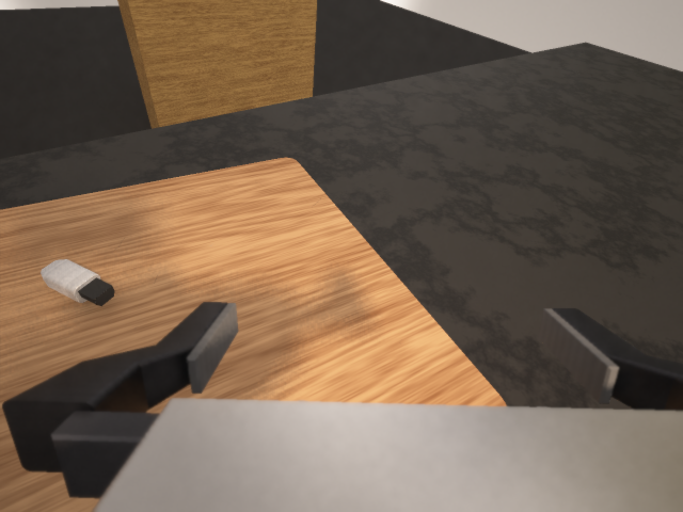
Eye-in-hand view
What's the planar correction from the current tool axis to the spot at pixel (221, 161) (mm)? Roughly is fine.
143 left, then 26 up
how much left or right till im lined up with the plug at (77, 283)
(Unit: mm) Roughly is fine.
180 left
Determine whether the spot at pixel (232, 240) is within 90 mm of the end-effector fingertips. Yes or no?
no
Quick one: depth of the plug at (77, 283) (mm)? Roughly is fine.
230
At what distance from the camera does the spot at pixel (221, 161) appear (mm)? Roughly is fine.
373
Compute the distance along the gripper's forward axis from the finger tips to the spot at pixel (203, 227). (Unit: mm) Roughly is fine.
193
